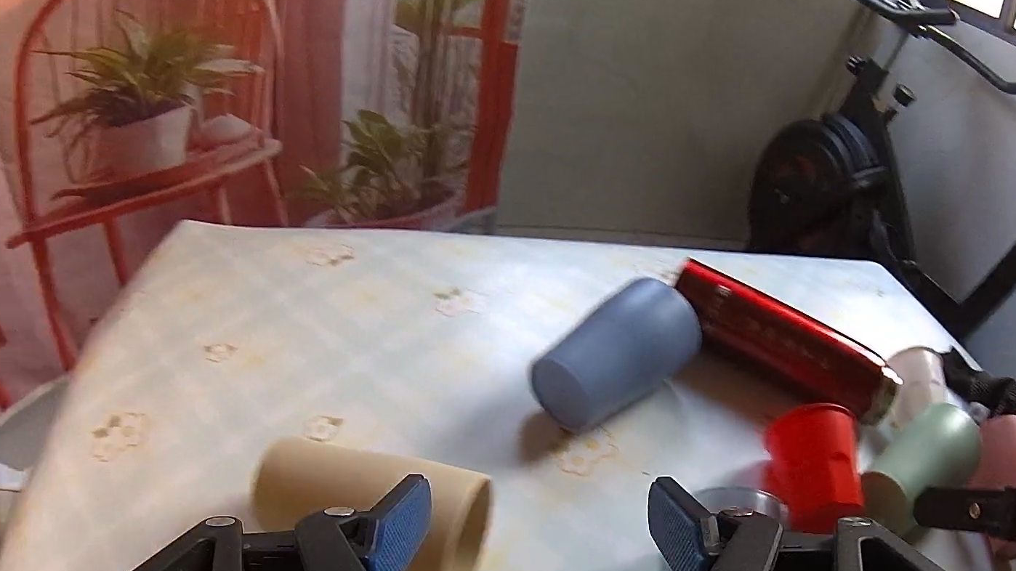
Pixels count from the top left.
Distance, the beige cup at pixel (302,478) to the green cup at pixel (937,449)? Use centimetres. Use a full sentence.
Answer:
The vector from the beige cup at pixel (302,478) to the green cup at pixel (937,449) has a length of 38.0 centimeters.
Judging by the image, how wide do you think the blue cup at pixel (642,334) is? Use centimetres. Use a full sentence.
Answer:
From the image, the width of the blue cup at pixel (642,334) is estimated at 6.4 centimeters.
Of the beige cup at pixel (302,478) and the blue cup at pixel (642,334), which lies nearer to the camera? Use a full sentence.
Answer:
From the camera's viewpoint, the closer of the beige cup at pixel (302,478) and the blue cup at pixel (642,334) is the beige cup.
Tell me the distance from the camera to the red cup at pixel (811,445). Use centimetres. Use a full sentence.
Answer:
The red cup at pixel (811,445) has a depth from the camera of 29.8 centimeters.
